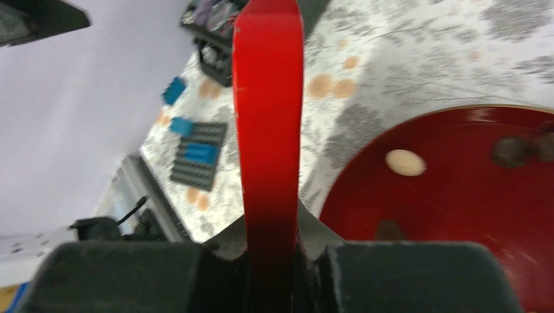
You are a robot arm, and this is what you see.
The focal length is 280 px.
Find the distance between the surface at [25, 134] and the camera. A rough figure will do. 566 mm
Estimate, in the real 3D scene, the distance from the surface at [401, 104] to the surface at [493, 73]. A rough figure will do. 92 mm
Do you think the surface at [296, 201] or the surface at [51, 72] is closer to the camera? the surface at [296, 201]
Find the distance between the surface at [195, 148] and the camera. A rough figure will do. 514 mm
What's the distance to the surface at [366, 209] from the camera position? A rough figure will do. 328 mm
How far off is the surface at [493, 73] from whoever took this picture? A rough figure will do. 287 mm
